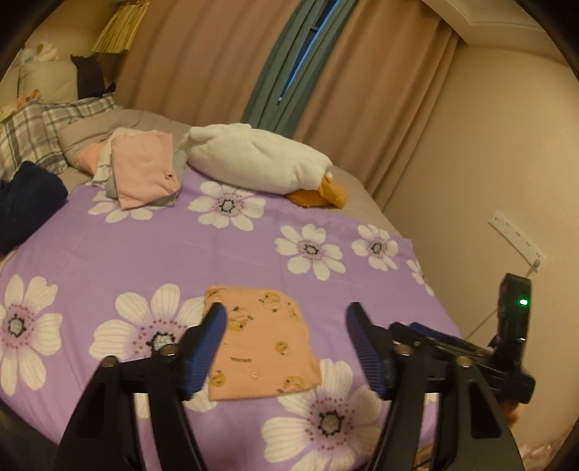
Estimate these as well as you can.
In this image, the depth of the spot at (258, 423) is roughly 0.250 m.
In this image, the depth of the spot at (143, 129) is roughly 0.873 m.
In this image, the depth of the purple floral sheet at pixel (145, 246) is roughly 0.440 m.
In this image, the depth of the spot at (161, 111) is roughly 1.114 m.
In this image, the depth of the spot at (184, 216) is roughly 0.590 m.
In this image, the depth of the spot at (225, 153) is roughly 0.644 m.
